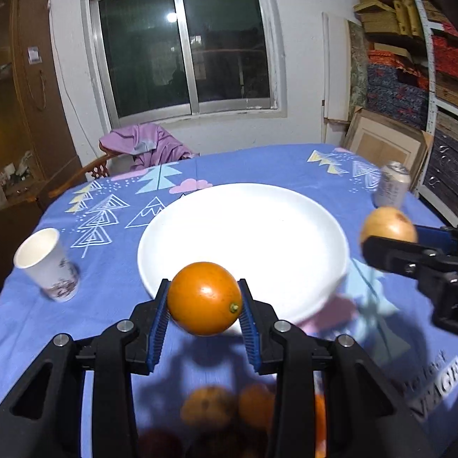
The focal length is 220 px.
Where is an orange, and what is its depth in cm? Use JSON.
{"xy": [205, 295], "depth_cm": 9.3}
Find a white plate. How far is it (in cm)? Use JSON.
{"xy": [275, 239], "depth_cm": 28.6}
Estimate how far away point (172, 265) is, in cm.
26.5
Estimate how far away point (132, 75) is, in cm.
107.8
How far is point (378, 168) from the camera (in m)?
0.418
